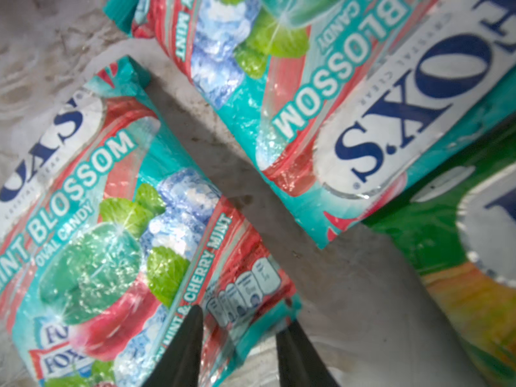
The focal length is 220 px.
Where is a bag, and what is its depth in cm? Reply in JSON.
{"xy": [107, 238], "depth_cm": 9.2}
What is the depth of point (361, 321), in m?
0.108
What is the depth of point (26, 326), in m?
0.100
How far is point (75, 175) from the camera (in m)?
0.095
